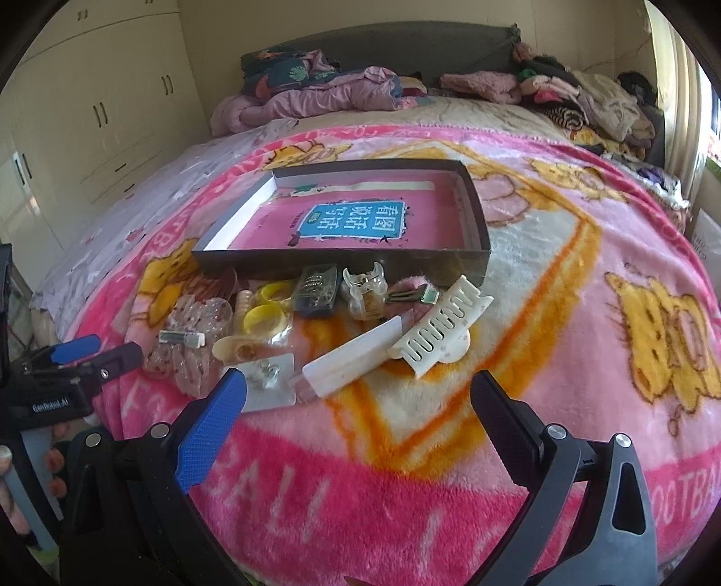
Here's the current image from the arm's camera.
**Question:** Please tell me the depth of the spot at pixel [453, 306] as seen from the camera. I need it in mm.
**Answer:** Around 171 millimetres.

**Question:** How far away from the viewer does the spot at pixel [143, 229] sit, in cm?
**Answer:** Around 48.2 centimetres.

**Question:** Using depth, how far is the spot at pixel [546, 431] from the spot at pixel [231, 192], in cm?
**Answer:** Around 56.7 centimetres.

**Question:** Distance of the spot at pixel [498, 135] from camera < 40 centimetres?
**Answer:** No.

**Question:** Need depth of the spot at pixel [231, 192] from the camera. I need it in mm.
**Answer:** Around 475 millimetres.

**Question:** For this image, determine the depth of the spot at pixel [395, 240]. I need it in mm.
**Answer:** Around 284 millimetres.

